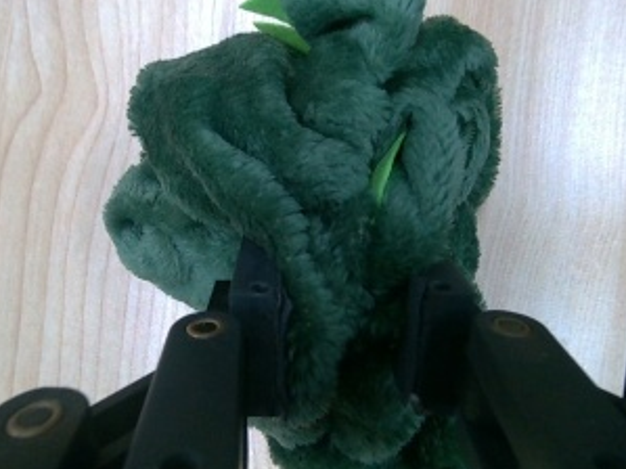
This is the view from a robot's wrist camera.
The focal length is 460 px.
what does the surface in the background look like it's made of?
it looks like light wood or a wood-grain laminate.
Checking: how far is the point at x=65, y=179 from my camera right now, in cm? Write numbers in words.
Eighteen centimetres.
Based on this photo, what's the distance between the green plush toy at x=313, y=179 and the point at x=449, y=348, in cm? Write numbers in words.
Four centimetres.
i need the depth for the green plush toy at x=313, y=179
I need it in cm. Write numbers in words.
Seven centimetres.
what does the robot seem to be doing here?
it seems to be gripping or picking up a soft, fuzzy item from the surface.
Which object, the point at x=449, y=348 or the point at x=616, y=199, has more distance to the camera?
The point at x=616, y=199.
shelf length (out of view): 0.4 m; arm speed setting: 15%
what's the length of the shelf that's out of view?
the shelf is 0.4 m long.
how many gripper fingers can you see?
there are two gripper fingers in view.
